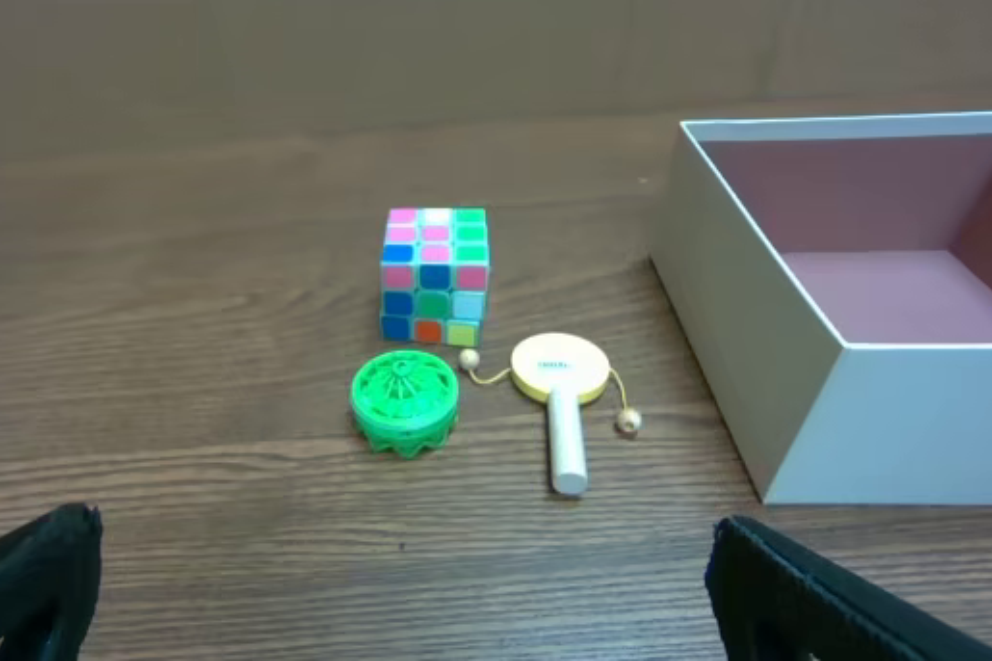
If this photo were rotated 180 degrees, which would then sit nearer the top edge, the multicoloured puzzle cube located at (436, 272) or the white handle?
the white handle
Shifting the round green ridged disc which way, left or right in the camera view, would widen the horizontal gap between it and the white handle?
left
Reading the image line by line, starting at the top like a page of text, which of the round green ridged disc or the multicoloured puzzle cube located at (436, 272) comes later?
the round green ridged disc
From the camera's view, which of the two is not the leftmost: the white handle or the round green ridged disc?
the white handle
